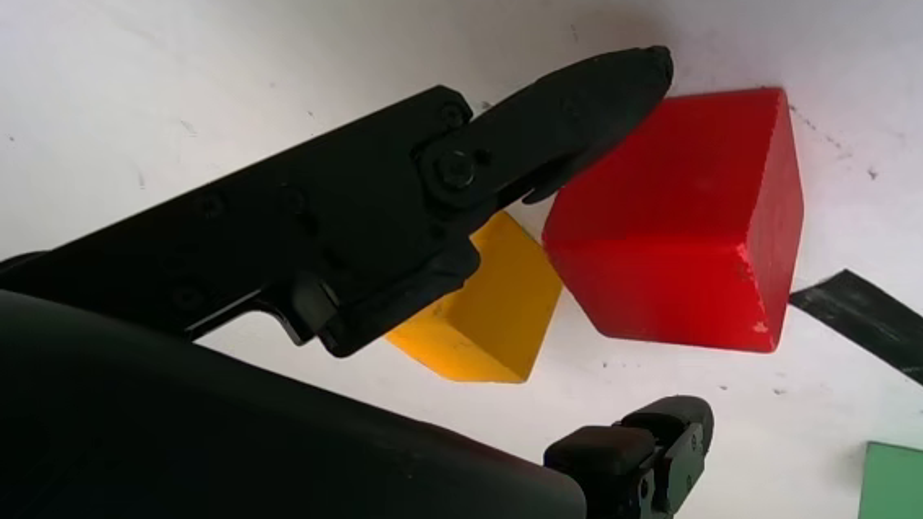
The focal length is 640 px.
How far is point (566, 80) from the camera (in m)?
0.10
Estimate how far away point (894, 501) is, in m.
0.28
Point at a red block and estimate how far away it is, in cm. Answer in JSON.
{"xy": [684, 219], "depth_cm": 13.5}
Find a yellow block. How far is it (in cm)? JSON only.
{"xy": [490, 309], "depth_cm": 22.2}
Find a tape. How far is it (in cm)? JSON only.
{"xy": [904, 337], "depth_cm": 21.5}
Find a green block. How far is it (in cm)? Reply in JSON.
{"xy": [922, 514], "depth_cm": 27.2}
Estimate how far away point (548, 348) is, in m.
0.34
